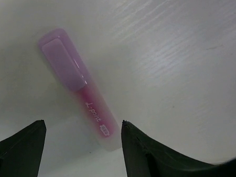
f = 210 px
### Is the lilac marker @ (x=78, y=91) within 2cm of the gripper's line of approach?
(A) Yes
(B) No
(A)

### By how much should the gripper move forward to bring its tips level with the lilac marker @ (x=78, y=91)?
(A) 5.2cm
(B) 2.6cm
(B)

